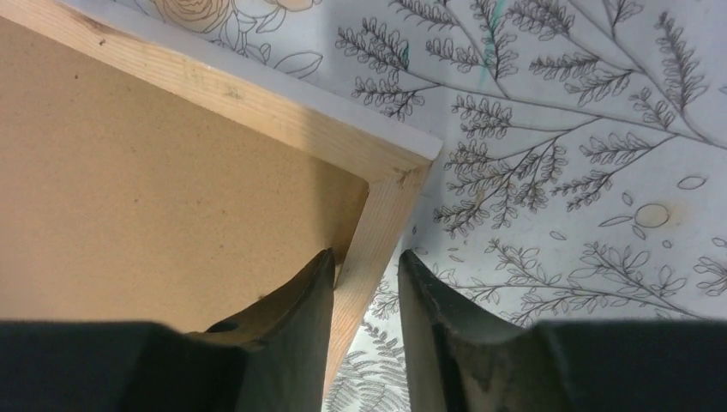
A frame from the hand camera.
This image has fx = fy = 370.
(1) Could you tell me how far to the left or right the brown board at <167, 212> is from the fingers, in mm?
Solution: Left 94 millimetres
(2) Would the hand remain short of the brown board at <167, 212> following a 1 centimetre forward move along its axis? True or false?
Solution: True
